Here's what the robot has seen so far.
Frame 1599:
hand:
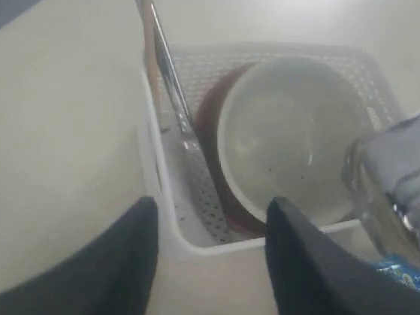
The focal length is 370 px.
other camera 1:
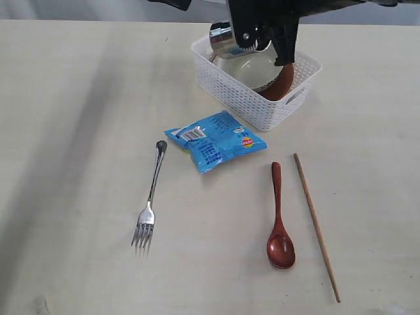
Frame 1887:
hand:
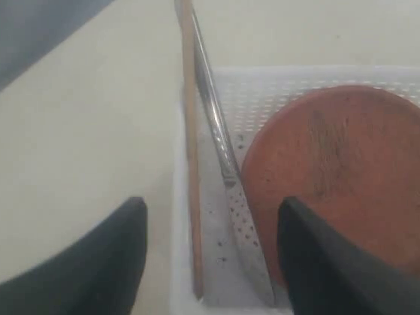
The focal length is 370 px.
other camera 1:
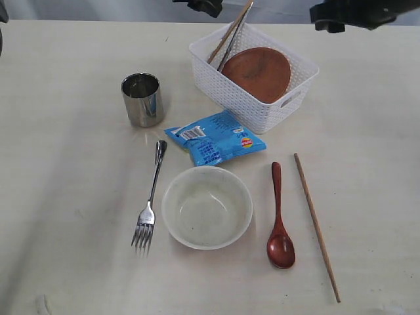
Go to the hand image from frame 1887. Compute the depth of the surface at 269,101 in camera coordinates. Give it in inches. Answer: Approximately 9.6 in.
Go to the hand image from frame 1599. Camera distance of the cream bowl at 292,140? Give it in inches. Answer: Depth: 12.4 in.
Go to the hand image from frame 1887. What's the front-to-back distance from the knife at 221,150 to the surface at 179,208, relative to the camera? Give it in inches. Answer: The surface at 179,208 sits 2.2 in further back.
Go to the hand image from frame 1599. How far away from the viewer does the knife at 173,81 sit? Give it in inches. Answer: Approximately 10.1 in.
